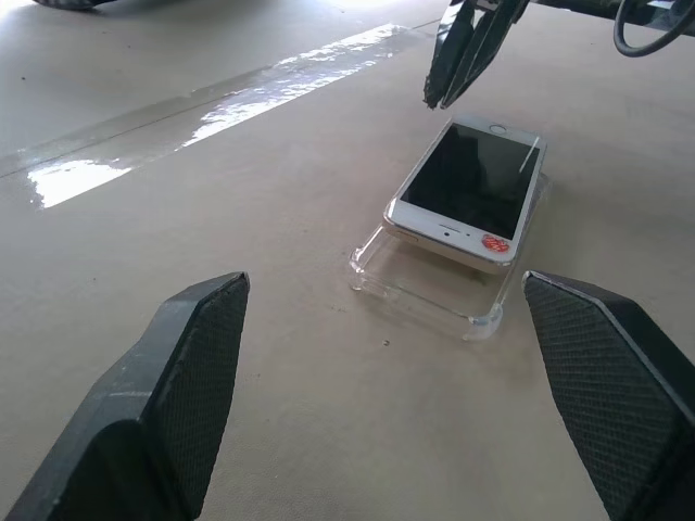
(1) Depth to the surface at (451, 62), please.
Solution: 210 mm from the camera.
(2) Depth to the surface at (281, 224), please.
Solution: 197 mm from the camera.
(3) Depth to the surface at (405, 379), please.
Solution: 145 mm from the camera.
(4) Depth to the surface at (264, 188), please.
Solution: 215 mm from the camera.
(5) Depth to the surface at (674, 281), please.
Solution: 187 mm from the camera.
